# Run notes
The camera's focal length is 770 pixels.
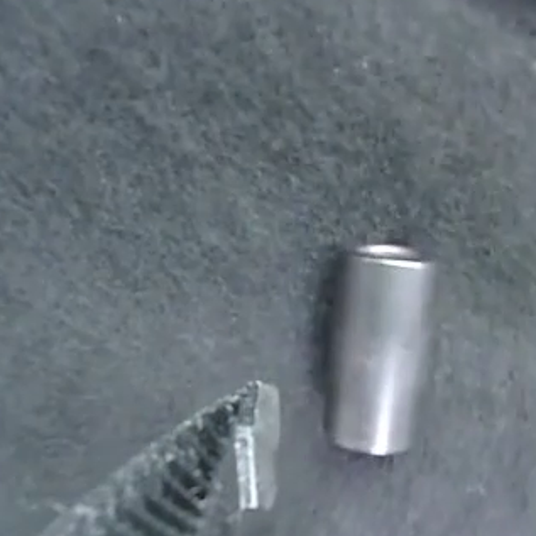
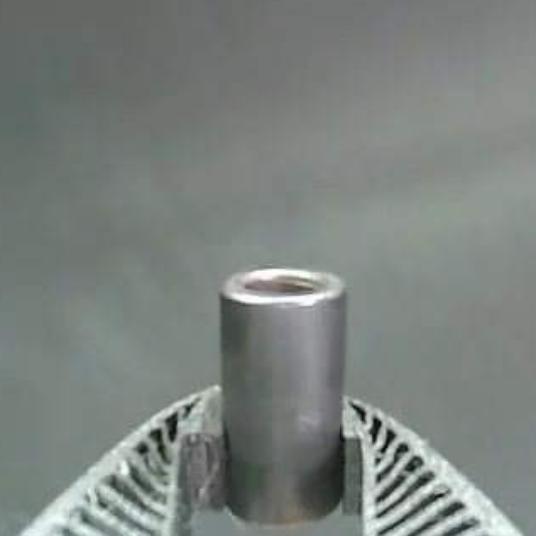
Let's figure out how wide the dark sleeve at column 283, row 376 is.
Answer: about 1.9 centimeters
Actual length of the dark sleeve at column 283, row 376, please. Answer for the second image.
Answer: about 4.1 centimeters
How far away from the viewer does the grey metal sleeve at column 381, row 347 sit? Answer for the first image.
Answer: about 14.7 centimeters
